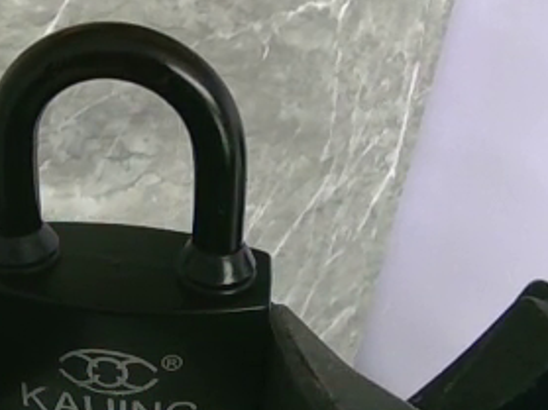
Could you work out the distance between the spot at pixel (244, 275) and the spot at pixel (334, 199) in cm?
About 51.1cm
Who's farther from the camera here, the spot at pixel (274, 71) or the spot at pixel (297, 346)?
The spot at pixel (274, 71)
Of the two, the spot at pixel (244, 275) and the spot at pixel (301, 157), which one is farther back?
The spot at pixel (301, 157)
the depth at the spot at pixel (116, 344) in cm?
About 12.0cm
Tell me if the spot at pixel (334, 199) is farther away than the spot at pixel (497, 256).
No
